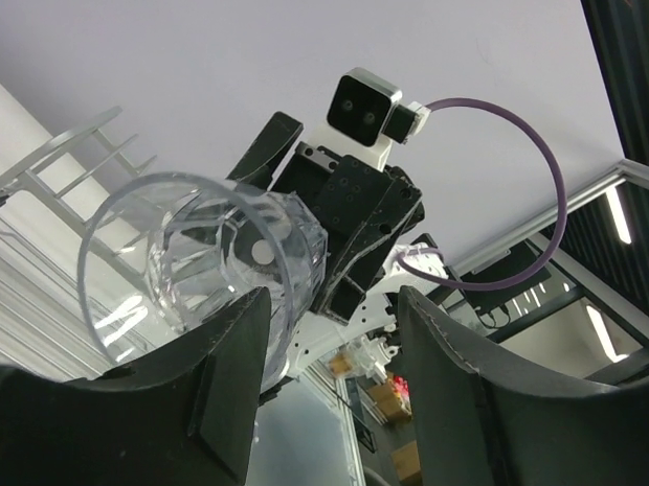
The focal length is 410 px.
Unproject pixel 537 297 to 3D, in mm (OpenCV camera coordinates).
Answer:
(2408, 615, 4564)

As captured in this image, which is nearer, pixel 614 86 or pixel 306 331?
pixel 306 331

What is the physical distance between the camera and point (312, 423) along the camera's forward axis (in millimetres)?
968

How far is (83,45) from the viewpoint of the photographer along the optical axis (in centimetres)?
70.4

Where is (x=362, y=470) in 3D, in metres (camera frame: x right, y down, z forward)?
(0.098, 0.586, 1.040)

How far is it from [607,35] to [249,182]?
3027mm

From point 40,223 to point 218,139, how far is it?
0.35 metres

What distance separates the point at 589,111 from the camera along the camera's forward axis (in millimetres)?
842

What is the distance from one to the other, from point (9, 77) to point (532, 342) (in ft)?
16.06

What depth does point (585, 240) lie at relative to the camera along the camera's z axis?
4.24 meters

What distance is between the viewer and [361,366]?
1268 millimetres

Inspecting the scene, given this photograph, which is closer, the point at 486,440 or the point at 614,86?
the point at 486,440

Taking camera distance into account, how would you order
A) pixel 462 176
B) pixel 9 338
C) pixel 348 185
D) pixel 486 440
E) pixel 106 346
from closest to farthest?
pixel 486 440
pixel 106 346
pixel 348 185
pixel 9 338
pixel 462 176

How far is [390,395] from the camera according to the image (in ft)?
11.40

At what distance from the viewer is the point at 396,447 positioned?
351.7cm

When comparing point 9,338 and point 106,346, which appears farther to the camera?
point 9,338

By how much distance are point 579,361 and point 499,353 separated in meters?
4.95

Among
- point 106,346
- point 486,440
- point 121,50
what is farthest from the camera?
point 121,50

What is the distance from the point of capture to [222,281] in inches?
6.78

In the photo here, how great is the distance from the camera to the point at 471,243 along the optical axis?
3.173 ft

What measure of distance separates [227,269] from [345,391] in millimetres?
1215

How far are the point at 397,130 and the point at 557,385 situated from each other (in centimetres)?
24.7

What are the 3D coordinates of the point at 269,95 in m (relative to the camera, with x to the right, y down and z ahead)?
(-0.104, -0.279, 0.772)
